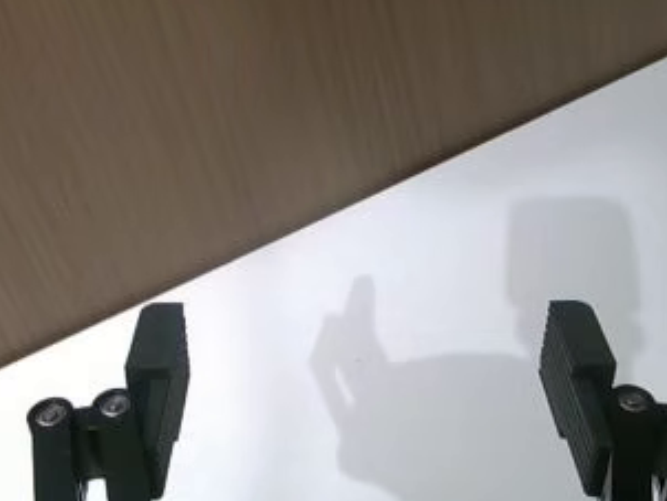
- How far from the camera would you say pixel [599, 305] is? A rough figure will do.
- 34 centimeters.
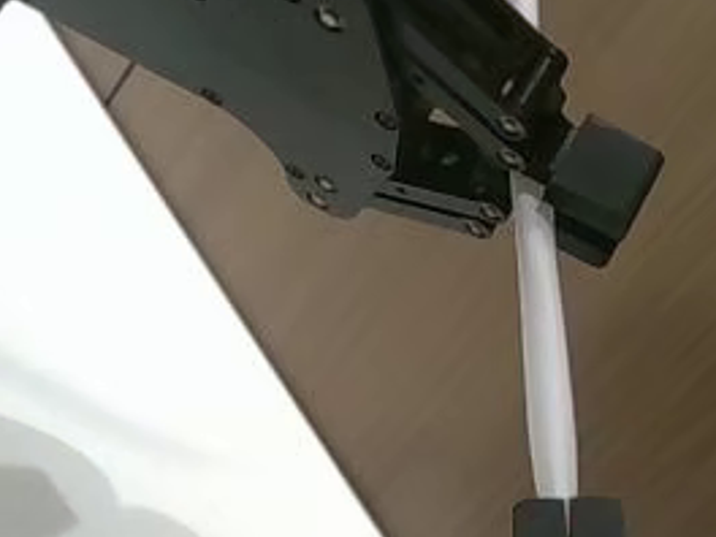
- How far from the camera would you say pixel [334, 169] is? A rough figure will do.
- 25 centimeters.
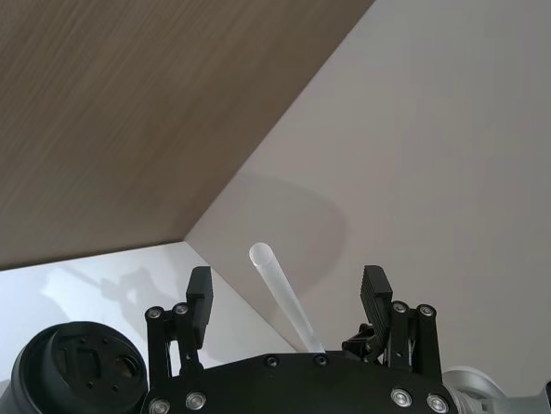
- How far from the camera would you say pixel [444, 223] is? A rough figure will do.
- 65 centimeters.
